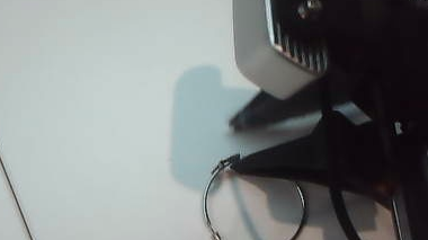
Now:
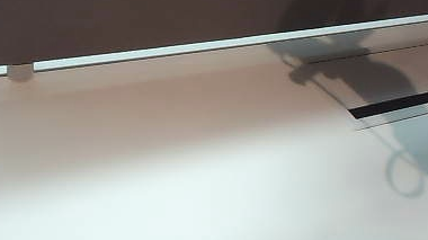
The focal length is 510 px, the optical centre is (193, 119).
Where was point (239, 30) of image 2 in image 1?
out of view
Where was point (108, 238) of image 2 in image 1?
out of view
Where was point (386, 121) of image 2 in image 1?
out of view
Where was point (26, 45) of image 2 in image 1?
out of view
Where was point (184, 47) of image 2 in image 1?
out of view
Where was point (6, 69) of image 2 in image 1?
out of view
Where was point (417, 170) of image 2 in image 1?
out of view
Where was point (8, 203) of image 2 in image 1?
out of view
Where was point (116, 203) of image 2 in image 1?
out of view
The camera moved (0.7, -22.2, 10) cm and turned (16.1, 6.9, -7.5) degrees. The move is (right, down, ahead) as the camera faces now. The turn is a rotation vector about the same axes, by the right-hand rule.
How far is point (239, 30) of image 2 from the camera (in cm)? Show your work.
In image 1: out of view, so can't triangulate
Estimated depth ≈ 55.1 cm
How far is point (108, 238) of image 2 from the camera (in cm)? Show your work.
In image 1: out of view, so can't triangulate
Estimated depth ≈ 38.5 cm
